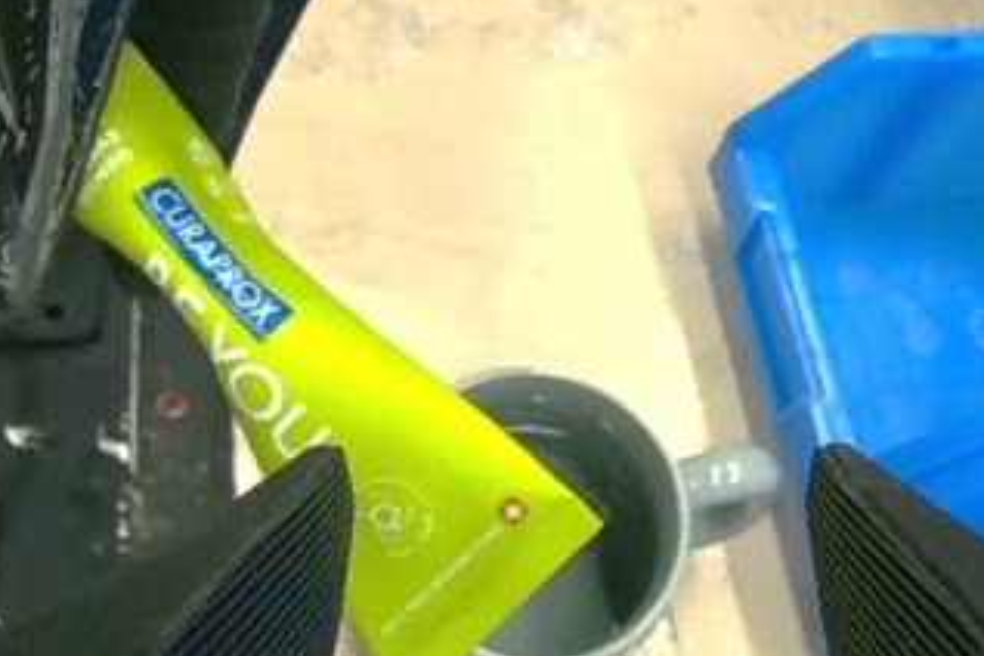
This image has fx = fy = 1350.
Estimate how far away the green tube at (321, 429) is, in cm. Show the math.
Physical size ≈ 9.8 cm
Endpoints: (82, 190), (506, 614)
Apparent size = sqrt((506 - 82)^2 + (614 - 190)^2) = 600 px
Depth = focal length * physical size / apparent size = 1350 * 9.8 / 600 = 22.1 cm
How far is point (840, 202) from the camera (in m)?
0.572
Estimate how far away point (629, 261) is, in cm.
54.1
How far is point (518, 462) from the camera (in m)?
0.215
